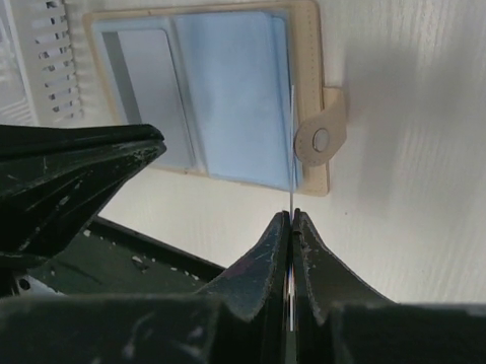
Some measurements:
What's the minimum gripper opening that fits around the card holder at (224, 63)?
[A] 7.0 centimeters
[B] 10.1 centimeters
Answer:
B
